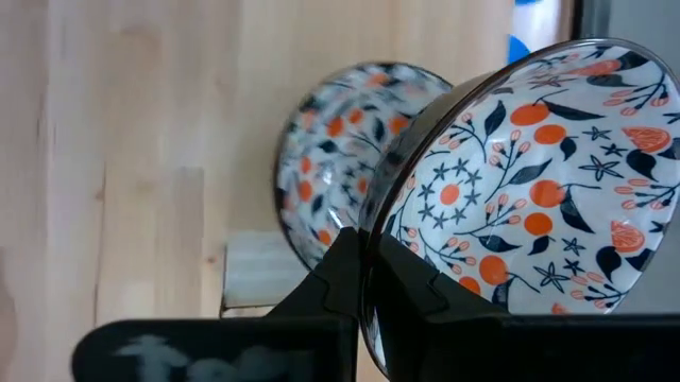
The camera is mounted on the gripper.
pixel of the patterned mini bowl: (531,180)
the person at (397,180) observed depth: person not found
